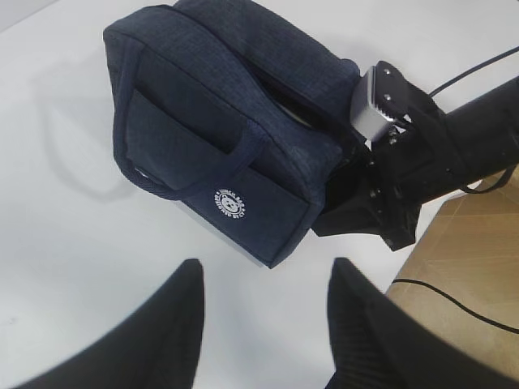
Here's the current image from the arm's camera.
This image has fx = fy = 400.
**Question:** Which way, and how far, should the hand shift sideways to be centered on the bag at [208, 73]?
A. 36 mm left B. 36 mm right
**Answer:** A. 36 mm left

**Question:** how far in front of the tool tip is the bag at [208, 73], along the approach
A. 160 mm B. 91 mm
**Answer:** A. 160 mm

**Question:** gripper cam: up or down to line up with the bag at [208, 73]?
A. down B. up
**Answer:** B. up

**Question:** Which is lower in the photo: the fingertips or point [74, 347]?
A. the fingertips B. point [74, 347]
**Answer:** B. point [74, 347]

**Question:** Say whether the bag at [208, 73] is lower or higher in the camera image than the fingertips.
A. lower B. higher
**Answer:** B. higher

